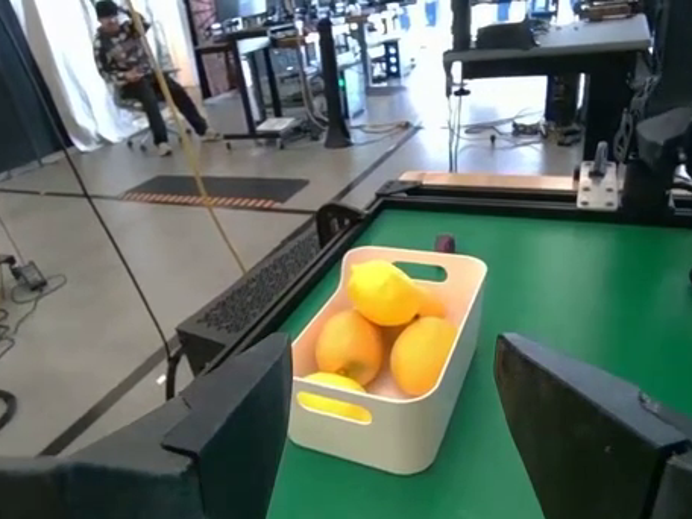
In the left-right direction, the yellow lemon @ [311, 401] is displaced from the claw by 39 mm to the left.
In the wrist camera frame, the gripper points at the yellow lemon @ [311, 401] by going down.
